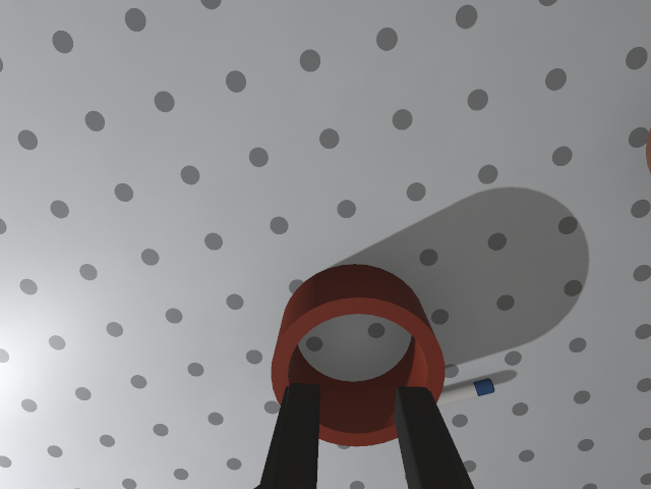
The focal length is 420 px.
[INFO] the roll of tape at x=372, y=397 L/R of the fingertips: right
[INFO] point x=410, y=201 in-plane fingertip correction (centimetres; count right and up as positive): (3.8, 3.4)
[INFO] point x=378, y=127 vs point x=585, y=377 nearest fingers: point x=378, y=127
